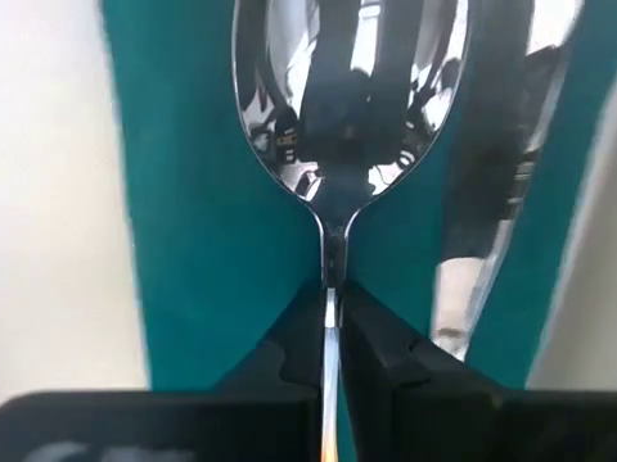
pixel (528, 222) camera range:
11 cm
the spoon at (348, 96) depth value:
9 cm
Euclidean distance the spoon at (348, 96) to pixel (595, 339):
11 cm
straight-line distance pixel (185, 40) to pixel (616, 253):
12 cm
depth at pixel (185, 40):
9 cm
